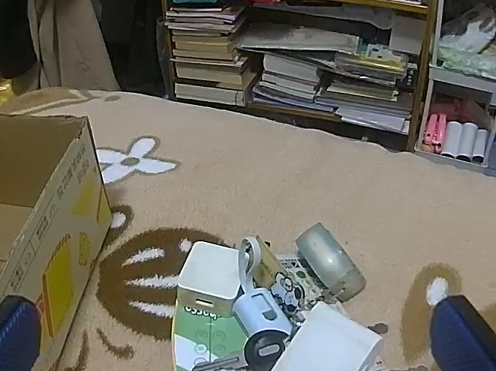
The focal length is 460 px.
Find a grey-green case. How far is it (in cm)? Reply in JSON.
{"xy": [331, 260], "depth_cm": 32.5}
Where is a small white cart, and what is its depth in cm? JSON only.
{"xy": [470, 58], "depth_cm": 95.3}
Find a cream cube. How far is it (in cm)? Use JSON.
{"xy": [211, 275], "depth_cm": 33.9}
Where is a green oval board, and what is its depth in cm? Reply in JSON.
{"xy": [207, 361], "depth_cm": 29.6}
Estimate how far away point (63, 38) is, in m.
1.186
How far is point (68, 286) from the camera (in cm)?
32.5
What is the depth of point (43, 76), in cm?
121.8
